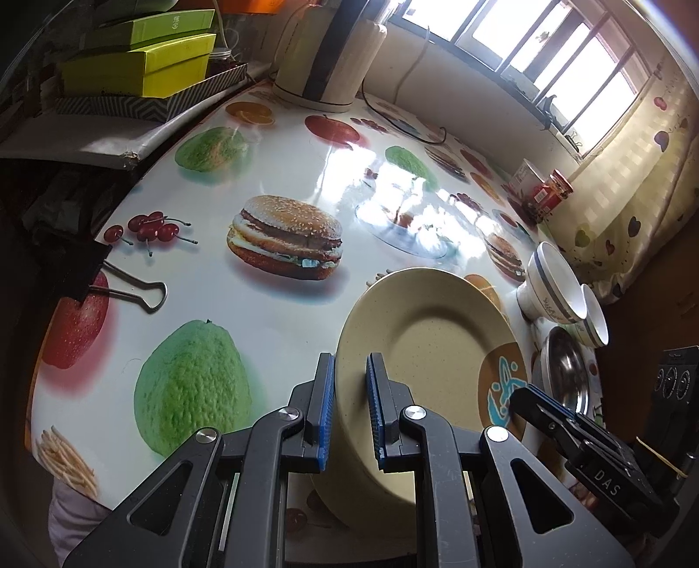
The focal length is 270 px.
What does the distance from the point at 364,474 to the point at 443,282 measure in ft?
0.39

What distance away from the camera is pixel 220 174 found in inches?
8.49

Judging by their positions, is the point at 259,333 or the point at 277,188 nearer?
the point at 259,333

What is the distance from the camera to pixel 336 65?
287mm

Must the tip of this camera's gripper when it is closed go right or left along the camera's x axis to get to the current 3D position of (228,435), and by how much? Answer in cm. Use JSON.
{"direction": "left", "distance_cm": 3.6}

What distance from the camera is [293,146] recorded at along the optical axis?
0.902 feet

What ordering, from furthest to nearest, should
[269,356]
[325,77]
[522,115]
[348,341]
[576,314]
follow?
[522,115] → [325,77] → [576,314] → [269,356] → [348,341]

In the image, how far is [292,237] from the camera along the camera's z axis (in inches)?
8.36

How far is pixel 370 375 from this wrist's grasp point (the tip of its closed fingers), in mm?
29

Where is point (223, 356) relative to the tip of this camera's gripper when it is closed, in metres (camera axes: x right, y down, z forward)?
(-0.076, 0.004, 0.019)

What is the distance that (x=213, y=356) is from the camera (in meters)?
0.15

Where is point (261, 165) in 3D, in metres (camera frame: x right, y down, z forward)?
(-0.088, -0.129, 0.240)

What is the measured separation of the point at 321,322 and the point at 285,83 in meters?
0.39

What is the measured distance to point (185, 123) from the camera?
0.851ft

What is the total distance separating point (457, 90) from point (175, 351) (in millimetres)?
741

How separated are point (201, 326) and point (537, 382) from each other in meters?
0.32

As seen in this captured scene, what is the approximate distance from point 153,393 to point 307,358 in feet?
0.34

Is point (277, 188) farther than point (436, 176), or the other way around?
point (436, 176)

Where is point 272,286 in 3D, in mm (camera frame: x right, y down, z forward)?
(-53, -5, 185)

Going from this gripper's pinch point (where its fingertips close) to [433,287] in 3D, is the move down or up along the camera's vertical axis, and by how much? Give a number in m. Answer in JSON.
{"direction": "up", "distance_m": 0.038}

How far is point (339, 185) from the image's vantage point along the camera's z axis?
0.880 feet

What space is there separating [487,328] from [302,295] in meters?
0.13

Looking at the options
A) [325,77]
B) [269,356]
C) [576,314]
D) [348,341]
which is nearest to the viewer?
[348,341]

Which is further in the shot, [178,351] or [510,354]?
[510,354]

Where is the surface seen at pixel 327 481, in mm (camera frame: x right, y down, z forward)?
(-10, 90, 106)

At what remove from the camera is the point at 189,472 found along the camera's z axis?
0.05 m

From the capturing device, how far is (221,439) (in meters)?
0.06
